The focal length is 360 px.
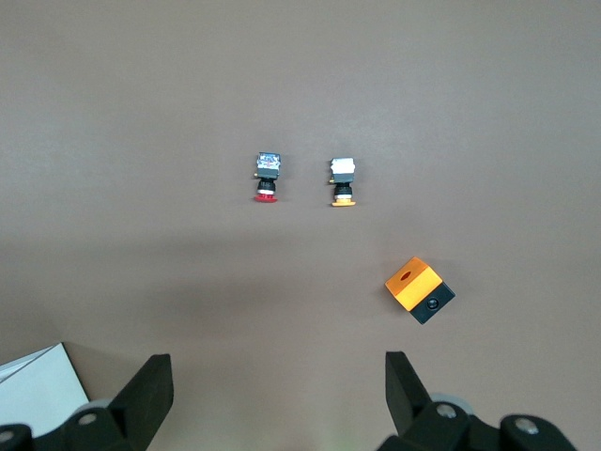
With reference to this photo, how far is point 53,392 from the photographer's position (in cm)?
58.8

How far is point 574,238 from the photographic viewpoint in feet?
2.033

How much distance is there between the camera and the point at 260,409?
66.9 cm

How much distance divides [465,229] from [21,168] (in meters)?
0.762

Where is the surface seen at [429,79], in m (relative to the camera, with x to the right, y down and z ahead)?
(0.206, -0.239, 0.586)

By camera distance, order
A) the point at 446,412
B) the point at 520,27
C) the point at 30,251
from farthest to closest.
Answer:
the point at 30,251 → the point at 520,27 → the point at 446,412

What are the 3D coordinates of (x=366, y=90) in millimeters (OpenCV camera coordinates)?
(104, -222, 589)

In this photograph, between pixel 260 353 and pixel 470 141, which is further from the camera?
pixel 260 353

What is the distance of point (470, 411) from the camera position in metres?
0.664

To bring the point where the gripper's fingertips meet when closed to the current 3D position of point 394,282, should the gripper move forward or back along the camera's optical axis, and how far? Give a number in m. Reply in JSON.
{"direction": "forward", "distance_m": 0.443}

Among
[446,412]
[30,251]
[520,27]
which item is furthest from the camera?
[30,251]

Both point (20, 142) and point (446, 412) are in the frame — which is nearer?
point (446, 412)

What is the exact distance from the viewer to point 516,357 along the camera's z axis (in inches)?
25.62

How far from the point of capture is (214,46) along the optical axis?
58.2 centimetres

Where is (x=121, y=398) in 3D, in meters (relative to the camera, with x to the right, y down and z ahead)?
(-0.058, 0.055, 0.115)

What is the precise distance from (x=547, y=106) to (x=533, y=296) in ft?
1.060

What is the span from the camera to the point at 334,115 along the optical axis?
0.595 m

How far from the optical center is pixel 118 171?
2.000 ft

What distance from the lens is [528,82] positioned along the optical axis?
0.585 m

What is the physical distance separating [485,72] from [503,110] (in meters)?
0.068

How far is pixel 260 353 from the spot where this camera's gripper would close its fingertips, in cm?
52.1

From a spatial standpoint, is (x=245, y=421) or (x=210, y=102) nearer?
(x=210, y=102)

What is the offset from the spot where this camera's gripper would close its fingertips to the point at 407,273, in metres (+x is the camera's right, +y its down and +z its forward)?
(0.182, 0.017, 0.431)

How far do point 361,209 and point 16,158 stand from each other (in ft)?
1.928

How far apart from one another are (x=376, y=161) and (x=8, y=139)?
2.018 feet

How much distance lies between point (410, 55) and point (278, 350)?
1.798ft

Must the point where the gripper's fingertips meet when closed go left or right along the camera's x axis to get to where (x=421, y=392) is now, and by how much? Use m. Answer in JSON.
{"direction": "right", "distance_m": 0.049}
